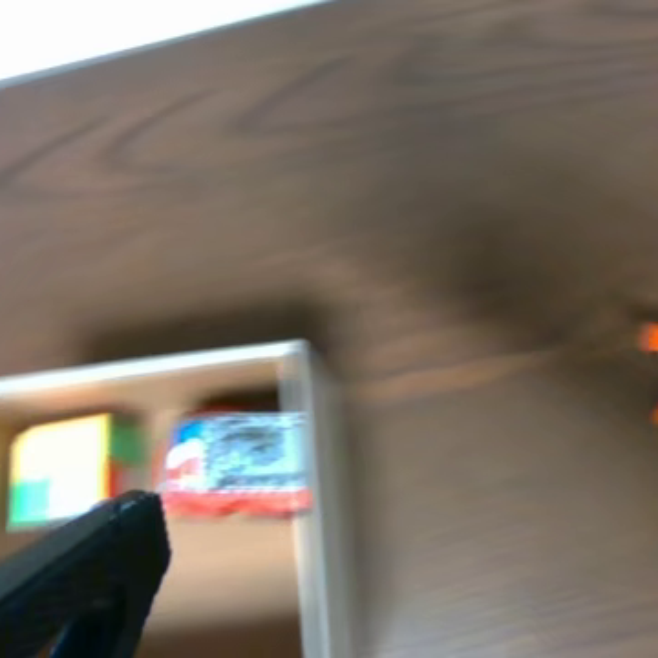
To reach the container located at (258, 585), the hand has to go left.
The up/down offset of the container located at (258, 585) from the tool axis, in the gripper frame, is 0.217 m down.
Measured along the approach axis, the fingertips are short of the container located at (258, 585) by 0.185 m.
